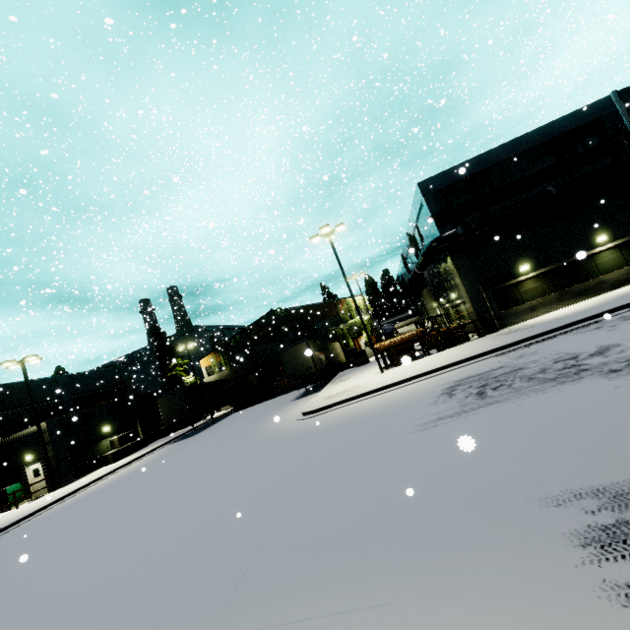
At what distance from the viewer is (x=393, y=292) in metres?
70.4

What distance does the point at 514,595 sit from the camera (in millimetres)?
3086

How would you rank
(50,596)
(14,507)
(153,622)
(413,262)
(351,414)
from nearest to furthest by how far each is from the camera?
(153,622)
(50,596)
(351,414)
(14,507)
(413,262)

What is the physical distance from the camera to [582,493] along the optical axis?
4062 millimetres

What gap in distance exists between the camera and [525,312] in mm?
19781

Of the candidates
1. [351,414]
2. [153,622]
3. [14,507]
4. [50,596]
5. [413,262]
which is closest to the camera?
[153,622]

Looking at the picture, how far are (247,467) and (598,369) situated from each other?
10.9 m

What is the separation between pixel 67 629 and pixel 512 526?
7390mm

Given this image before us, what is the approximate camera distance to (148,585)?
229 inches

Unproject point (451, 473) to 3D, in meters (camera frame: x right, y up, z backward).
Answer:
(2.47, -2.88, -5.71)

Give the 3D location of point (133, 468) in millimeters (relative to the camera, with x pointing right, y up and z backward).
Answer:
(-12306, -10372, -21344)

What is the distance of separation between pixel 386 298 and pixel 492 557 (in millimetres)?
77604

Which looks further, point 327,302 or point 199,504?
point 327,302

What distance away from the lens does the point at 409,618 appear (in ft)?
10.7

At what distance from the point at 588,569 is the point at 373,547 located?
8.16 feet

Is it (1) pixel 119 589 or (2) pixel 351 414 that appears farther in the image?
(2) pixel 351 414

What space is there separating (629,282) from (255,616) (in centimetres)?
2492

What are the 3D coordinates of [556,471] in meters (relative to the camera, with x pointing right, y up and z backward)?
(3.60, -2.32, -4.69)

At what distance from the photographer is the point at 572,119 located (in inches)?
762

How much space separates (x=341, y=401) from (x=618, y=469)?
12.0 meters

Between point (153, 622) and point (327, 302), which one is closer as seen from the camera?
point (153, 622)

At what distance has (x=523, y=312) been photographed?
65.0 ft

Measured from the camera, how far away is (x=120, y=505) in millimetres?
12516
